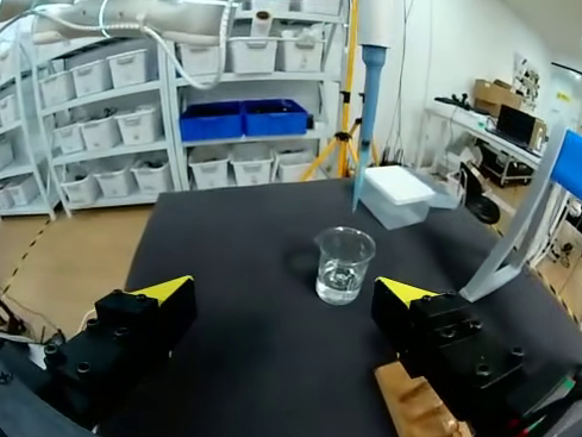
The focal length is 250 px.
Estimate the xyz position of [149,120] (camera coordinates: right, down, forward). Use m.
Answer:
(-0.933, -0.620, 1.371)

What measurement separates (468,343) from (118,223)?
2.083m

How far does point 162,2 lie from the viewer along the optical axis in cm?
23.5

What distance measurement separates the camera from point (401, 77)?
2.017 metres

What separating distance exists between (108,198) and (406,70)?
9.794ft

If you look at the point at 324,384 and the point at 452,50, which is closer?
the point at 324,384

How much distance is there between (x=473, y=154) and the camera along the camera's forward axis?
230.3 cm

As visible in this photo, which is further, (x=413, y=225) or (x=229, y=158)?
(x=229, y=158)

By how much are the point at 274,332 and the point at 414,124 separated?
276.7 cm

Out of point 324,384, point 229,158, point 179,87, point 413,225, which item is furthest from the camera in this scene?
point 229,158

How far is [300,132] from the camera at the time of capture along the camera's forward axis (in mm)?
1608

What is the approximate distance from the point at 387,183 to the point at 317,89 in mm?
1870

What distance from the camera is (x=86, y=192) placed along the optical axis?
4.911 ft

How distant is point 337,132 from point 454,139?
1878 mm

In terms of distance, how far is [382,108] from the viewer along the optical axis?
7.204ft

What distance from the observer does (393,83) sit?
6.765 ft

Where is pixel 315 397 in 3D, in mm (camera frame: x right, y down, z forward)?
(26, 182, 207)

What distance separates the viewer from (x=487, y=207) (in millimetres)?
1236

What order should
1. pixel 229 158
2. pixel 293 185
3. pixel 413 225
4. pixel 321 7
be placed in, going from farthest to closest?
1. pixel 229 158
2. pixel 321 7
3. pixel 293 185
4. pixel 413 225

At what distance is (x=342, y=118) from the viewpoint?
61.65 inches

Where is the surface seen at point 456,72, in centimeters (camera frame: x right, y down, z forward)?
(196.0, -163.4, 208.4)

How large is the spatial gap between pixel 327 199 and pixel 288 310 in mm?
279

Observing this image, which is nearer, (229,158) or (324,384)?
(324,384)
